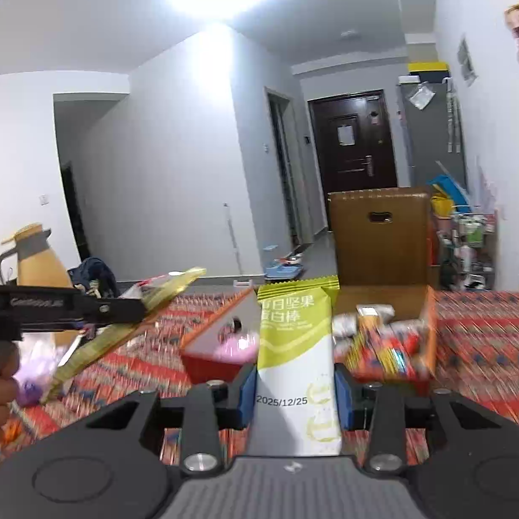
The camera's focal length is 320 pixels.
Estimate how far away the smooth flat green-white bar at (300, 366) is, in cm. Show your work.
Actual size ≈ 3.2 cm
Edge pixels: (256, 367), (333, 366)
Size in the image = √((333 − 256)² + (367 − 366)²) = 77 px
Distance from the camera = focal length × actual size / size in the image = 320 × 3.2 / 77 = 13.3 cm
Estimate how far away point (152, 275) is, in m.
3.498
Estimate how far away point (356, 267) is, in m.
1.183
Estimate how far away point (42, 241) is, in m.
0.500
